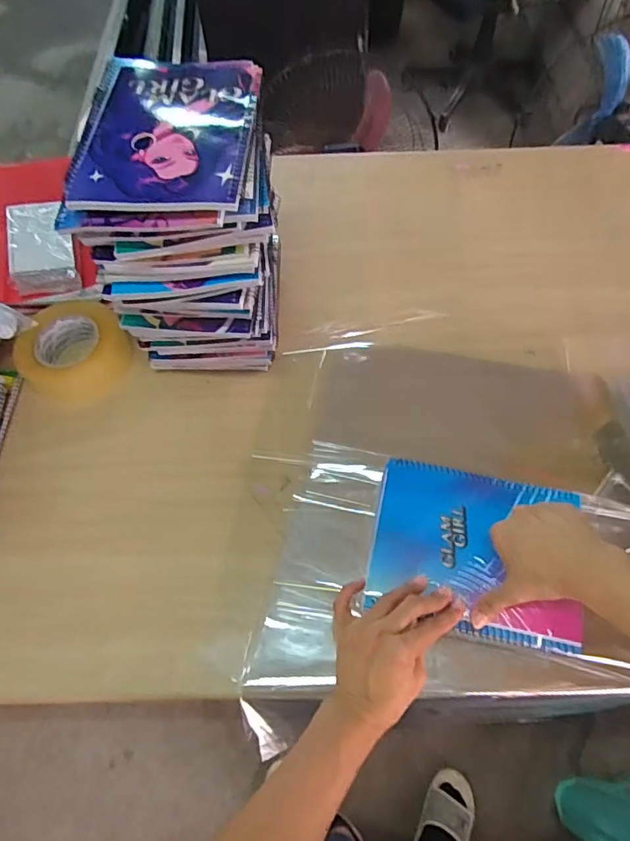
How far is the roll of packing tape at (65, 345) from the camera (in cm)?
66.4
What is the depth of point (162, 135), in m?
0.478
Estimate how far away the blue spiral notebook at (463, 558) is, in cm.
52.3
